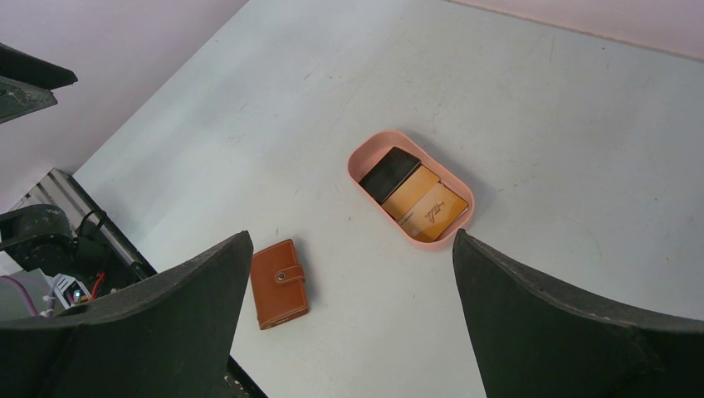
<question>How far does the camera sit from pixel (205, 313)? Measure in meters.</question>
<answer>0.102 m</answer>
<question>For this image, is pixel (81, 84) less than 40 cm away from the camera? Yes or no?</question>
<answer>No</answer>
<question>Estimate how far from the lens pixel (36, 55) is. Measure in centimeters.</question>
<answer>65.7 cm</answer>
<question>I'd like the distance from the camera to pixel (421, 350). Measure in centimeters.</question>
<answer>42.3 cm</answer>
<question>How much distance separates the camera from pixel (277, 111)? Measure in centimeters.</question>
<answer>66.2 cm</answer>
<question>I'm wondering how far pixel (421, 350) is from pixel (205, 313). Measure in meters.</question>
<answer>0.374 m</answer>
